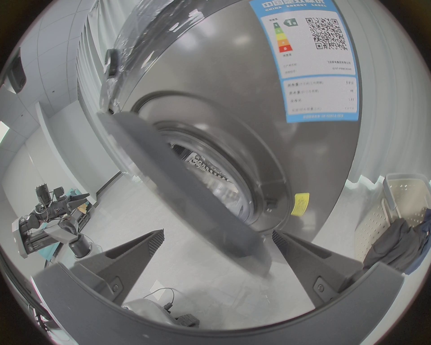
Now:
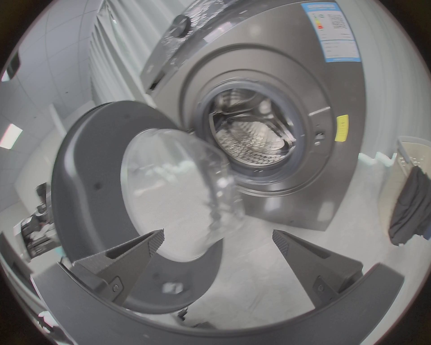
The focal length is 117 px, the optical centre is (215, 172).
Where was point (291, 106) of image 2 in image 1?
[234, 171]
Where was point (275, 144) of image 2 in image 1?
hidden
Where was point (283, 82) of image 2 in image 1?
[223, 142]
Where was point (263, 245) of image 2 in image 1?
[228, 273]
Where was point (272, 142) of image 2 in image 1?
hidden
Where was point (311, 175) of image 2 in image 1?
[265, 231]
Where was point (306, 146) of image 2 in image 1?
[257, 209]
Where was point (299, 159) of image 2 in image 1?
[250, 218]
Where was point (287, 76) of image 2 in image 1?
[228, 135]
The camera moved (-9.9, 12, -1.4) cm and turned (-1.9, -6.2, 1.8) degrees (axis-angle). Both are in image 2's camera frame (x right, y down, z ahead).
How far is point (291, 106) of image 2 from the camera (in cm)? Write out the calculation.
In image 1: (234, 171)
Lens distortion: too large to triangulate
Estimated depth: about 18.5 cm
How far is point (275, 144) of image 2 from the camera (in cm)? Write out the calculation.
In image 1: hidden, so can't triangulate
Estimated depth: about 54.8 cm
